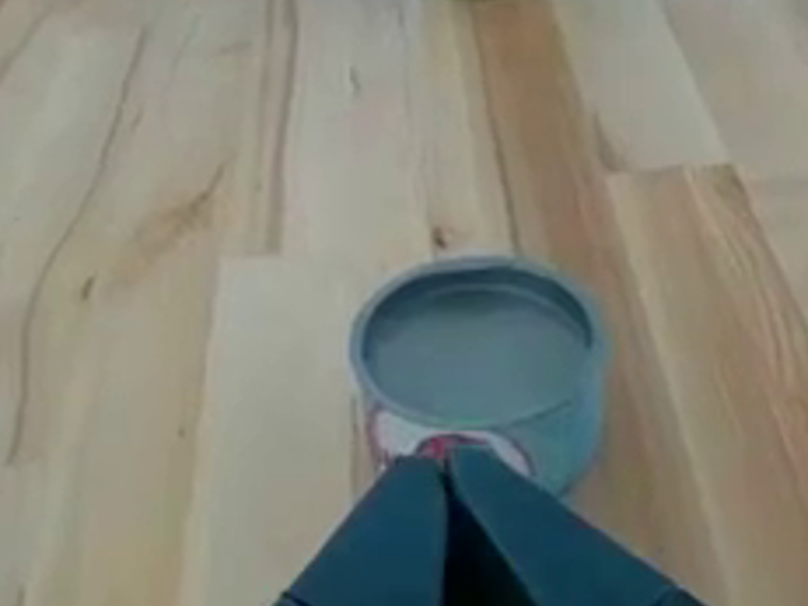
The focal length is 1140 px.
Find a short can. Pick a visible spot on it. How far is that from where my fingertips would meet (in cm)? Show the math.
Where the fingertips would meet: at (435, 501), depth ≈ 11.0 cm
Short can: at (477, 338), depth ≈ 29.8 cm
Forward = object depth − fingertip depth = 29.8 − 11.0 = 18.8 cm
Right of the fingertips ≈ 2.9 cm
Down from the fingertips ≈ -1.0 cm
Total distance = √(forward² + right² + down²) = √(18.8² + 2.9² + (-1.0)²) = 19.0 cm
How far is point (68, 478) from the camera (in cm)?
31.4
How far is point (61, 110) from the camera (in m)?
0.473
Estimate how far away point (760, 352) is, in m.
0.318
